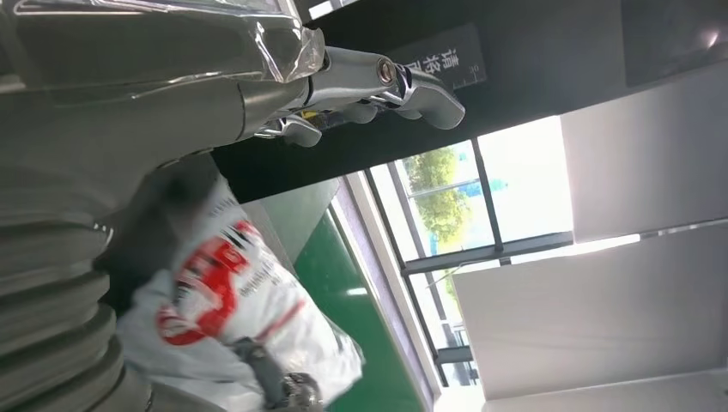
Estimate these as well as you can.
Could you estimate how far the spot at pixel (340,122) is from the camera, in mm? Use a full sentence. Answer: Looking through the camera, the spot at pixel (340,122) is about 353 mm away.
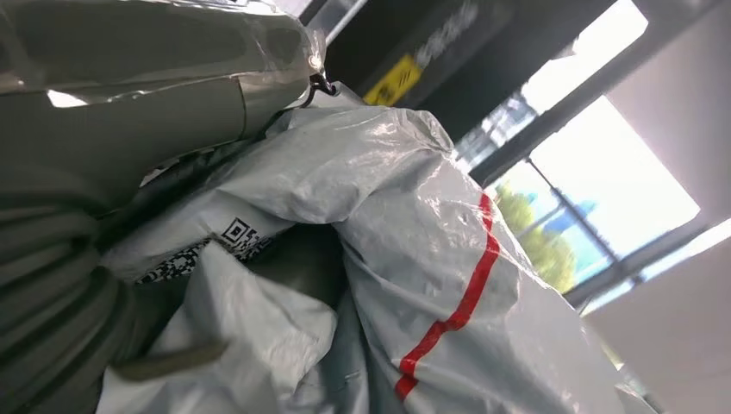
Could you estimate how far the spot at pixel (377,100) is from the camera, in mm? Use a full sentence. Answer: Looking through the camera, the spot at pixel (377,100) is about 332 mm away.
